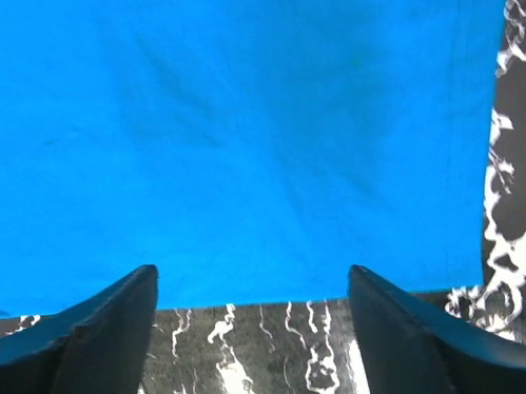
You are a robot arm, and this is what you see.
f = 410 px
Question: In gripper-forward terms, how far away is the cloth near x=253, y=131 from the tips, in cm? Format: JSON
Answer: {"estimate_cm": 11}

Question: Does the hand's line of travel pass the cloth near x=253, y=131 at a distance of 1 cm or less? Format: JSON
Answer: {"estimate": false}

